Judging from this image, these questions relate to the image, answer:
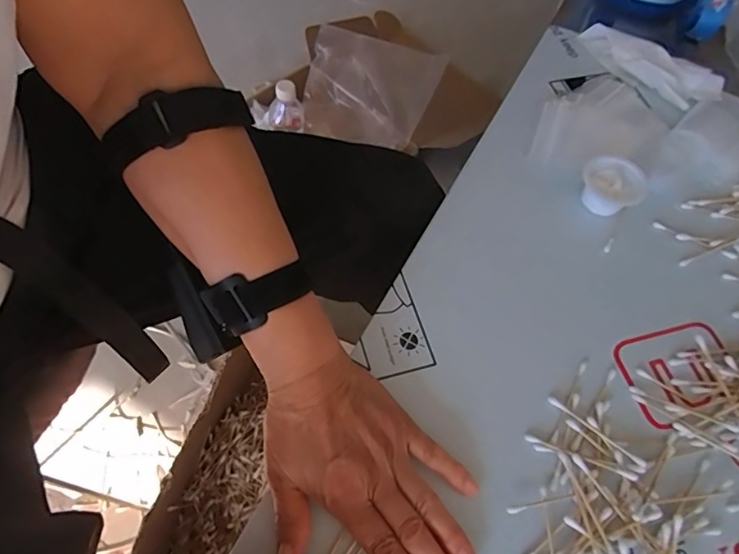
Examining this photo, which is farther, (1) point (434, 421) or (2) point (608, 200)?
(2) point (608, 200)

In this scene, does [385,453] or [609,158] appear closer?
[385,453]

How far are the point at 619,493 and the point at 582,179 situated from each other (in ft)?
0.854

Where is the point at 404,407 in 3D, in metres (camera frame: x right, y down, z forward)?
(0.024, 0.091, 0.336)

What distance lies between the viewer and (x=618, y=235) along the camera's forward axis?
43.2cm

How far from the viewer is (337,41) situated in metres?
1.043

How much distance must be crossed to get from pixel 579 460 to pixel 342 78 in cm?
90.6

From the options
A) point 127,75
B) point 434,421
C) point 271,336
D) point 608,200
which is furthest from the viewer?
point 608,200

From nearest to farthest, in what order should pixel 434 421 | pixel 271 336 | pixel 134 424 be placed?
pixel 271 336 → pixel 434 421 → pixel 134 424

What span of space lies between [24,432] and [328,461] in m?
0.206

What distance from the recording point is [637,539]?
30.9 cm

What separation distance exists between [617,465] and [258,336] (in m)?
0.255

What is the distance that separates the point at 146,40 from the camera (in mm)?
247

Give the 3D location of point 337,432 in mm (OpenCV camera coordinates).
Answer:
(-20, 98, 304)

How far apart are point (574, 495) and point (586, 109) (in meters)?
0.347

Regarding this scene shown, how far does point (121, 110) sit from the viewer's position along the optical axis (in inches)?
10.40

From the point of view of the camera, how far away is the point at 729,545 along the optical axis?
12.58 inches

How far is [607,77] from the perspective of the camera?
1.717 ft

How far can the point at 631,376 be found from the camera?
372mm

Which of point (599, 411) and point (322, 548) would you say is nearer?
point (322, 548)

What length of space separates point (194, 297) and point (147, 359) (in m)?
0.104

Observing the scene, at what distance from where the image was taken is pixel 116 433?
2.422 ft

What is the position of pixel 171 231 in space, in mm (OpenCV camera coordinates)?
(-120, -27, 298)
